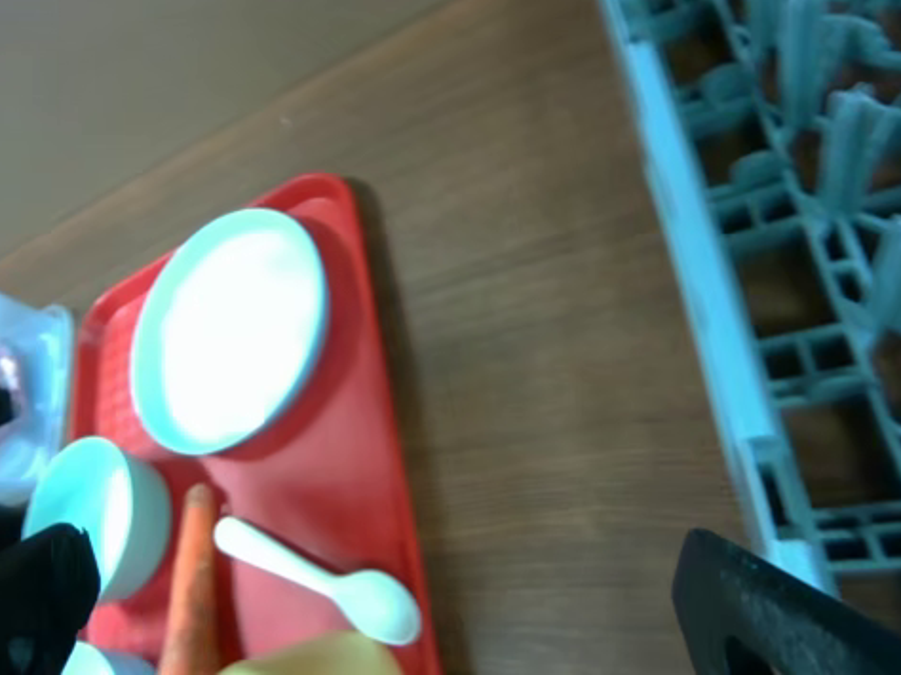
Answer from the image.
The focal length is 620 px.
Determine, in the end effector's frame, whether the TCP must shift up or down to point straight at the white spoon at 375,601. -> To aim directly at the white spoon at 375,601, the end effector must shift, in its own frame, down.
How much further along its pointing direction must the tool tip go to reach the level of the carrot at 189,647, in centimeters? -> 17.5 centimeters more.
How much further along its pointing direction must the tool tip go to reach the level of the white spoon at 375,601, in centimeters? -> 16.0 centimeters more.
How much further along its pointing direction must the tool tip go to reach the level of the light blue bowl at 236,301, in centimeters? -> 36.1 centimeters more.
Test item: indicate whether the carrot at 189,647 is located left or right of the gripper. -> Should be left.
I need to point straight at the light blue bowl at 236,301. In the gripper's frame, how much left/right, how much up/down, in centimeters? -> Move 11.1 centimeters to the left and 10.2 centimeters down.
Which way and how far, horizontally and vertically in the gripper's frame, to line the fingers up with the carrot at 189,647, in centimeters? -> The alignment correction needed for the carrot at 189,647 in gripper coordinates is 11.2 centimeters to the left and 24.4 centimeters down.
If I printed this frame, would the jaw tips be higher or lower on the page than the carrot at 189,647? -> The jaw tips are higher in the frame.
